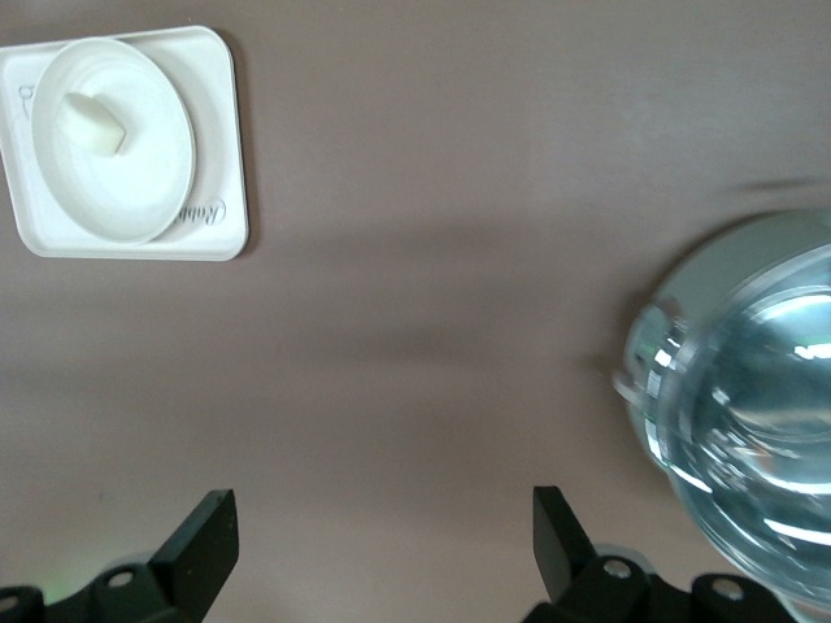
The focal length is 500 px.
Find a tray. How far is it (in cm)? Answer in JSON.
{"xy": [218, 142], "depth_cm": 49.5}
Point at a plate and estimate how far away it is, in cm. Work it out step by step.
Location: (136, 190)
Edges: (112, 39), (112, 240)
Apparent span = 240 − 39 = 201 px
Actual span ≈ 20.1 cm
Depth = focal length × actual span ÷ apparent span = 500 × 20.1 ÷ 201 = 50.0 cm
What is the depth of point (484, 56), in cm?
41.3
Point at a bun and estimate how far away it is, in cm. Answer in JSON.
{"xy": [95, 123], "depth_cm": 49.1}
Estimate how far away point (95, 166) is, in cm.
54.1
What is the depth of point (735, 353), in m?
0.376
